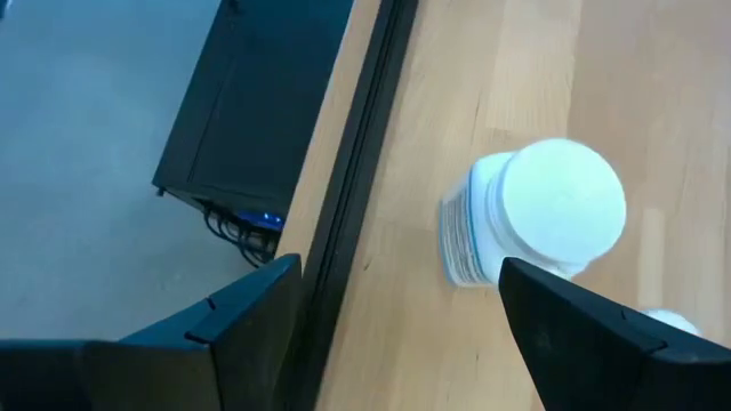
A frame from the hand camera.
> To move the white bottle at (533, 209) toward the frame edge it is already nearest, should the wrist yaw left or right? Return JSON.
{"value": "left"}
> Hit the white bottle at (533, 209) from its left side, as seen in the image: would it move toward the picture's middle? Return JSON.
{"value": "no"}
